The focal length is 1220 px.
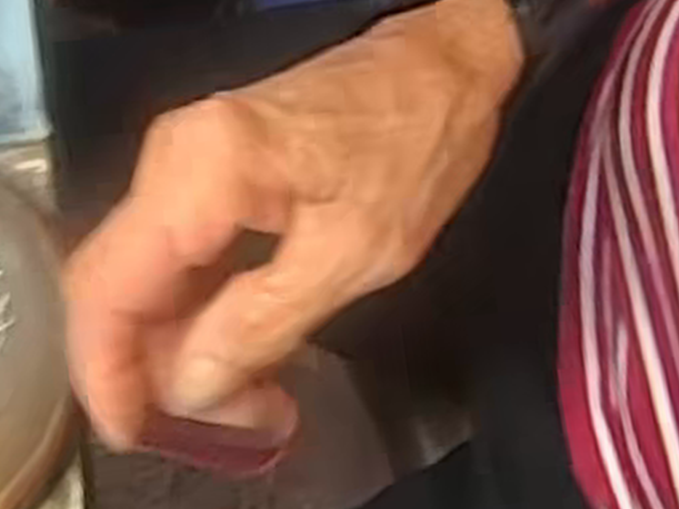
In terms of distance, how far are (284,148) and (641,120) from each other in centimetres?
12.3

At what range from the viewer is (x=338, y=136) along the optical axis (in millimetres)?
267

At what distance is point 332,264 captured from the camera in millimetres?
267

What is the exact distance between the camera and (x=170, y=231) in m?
0.258

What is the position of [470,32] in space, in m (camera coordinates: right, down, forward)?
(0.031, -0.052, 0.290)

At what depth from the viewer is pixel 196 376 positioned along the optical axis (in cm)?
27.7

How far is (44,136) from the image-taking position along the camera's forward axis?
1.124 ft

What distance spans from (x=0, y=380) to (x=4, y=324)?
0.60 inches

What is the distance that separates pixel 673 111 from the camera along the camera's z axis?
331mm

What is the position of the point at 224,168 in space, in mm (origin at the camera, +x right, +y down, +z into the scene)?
(-24, -18, 257)

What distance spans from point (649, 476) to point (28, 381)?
0.183m

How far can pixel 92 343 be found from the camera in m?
0.263

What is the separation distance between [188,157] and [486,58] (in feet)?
0.253

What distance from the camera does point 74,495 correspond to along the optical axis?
311mm

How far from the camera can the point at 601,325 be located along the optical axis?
0.386m

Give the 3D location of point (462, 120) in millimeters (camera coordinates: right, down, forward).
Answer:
(27, -30, 278)
